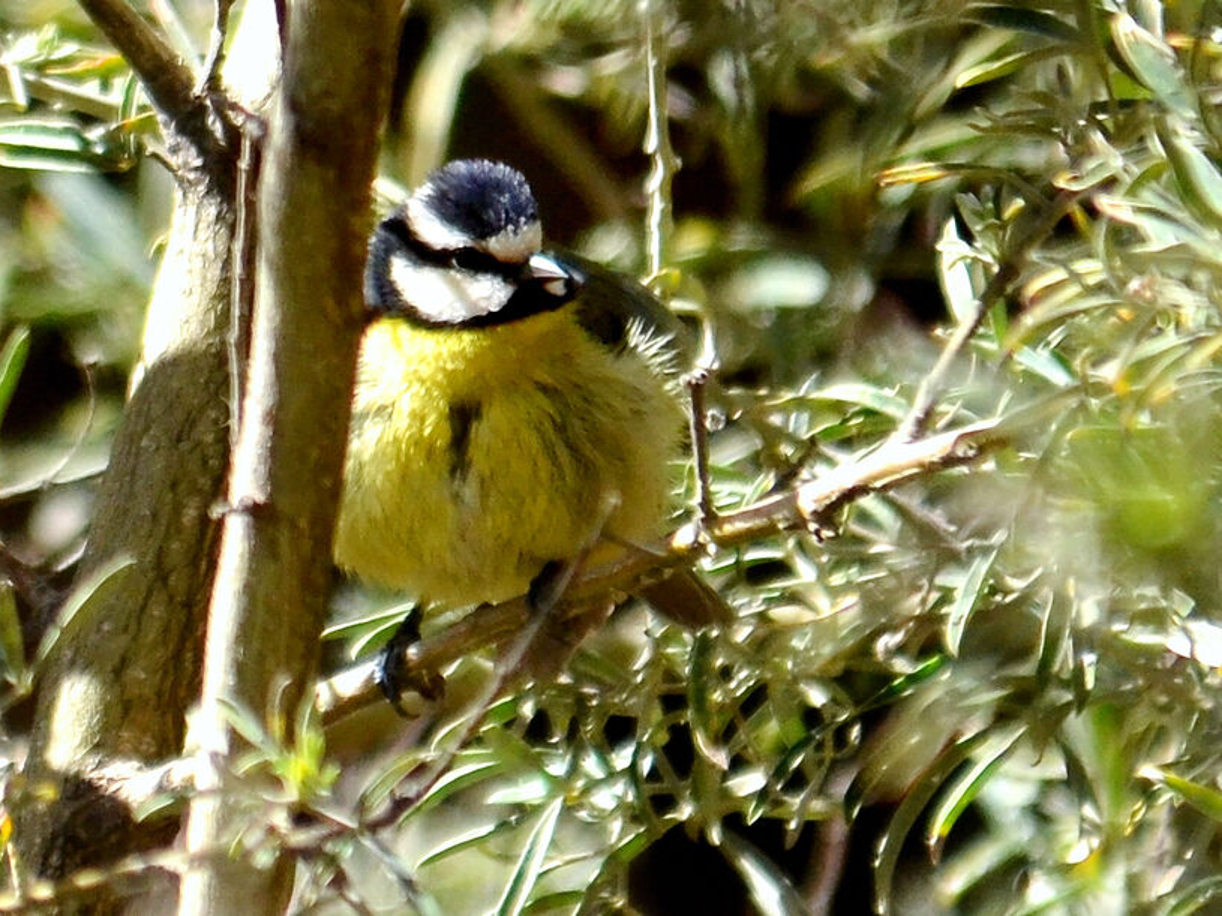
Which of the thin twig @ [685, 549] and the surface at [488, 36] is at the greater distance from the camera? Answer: The surface at [488, 36]
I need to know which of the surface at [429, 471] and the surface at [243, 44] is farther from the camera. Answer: The surface at [429, 471]
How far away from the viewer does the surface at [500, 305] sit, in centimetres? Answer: 58.2 cm
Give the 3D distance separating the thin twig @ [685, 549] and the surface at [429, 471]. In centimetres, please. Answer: 10.6 cm
